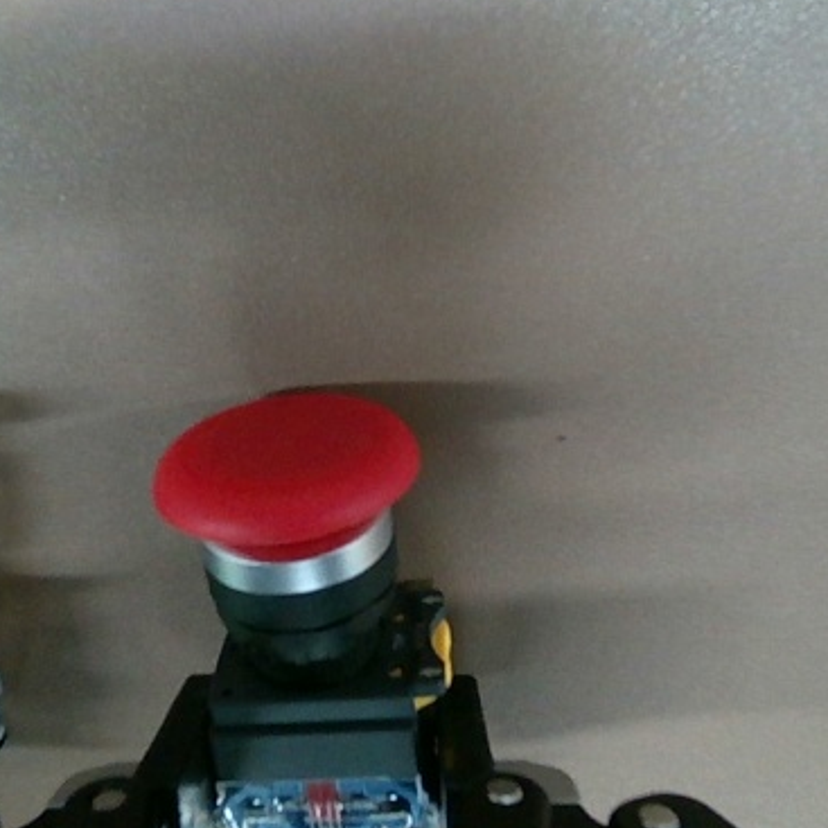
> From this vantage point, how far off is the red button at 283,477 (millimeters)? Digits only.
124
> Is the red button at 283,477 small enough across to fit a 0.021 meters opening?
No
